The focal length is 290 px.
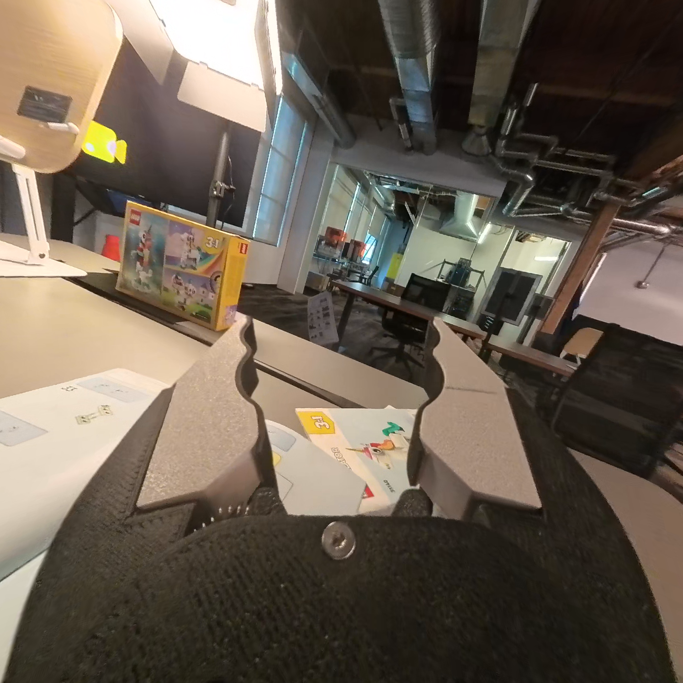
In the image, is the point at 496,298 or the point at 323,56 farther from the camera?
the point at 323,56

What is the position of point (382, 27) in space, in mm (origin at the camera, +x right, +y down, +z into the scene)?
(417, -3186, 2908)

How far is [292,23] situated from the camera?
9.357 feet

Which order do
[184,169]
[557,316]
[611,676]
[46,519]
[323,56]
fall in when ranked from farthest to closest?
[557,316] > [323,56] > [184,169] > [46,519] > [611,676]

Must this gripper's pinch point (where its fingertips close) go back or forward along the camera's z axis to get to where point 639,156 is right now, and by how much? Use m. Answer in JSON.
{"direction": "forward", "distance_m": 3.101}

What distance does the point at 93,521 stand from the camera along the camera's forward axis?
2.23 inches

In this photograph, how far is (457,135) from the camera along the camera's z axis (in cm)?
425.5

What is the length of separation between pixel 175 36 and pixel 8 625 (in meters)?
0.778

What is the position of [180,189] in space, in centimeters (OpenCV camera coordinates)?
(-96.0, -90.5, 170.9)

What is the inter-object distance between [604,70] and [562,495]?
451.0cm

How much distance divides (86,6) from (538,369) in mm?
2540

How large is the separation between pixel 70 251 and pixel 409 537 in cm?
85.5

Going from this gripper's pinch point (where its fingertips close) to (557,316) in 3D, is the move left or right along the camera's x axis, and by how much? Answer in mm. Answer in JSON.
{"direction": "right", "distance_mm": 3139}

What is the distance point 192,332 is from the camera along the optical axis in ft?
1.318

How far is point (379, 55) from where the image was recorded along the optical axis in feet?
10.759

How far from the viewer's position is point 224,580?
0.149 feet

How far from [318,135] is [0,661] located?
6050 mm

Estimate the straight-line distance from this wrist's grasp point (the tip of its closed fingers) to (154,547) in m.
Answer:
0.118

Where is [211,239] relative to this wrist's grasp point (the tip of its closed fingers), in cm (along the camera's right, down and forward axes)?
(-18.2, -13.0, 24.9)

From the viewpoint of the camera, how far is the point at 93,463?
15.8 cm

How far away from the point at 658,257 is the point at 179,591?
23.585 ft

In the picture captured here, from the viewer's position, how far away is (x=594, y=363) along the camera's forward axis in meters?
1.473

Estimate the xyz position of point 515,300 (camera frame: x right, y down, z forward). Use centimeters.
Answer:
(104.3, -24.5, 172.1)

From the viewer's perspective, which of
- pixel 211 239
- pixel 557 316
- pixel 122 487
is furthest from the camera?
pixel 557 316

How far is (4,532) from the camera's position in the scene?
4.67 inches

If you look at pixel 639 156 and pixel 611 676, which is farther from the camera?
pixel 639 156

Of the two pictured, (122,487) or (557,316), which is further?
(557,316)
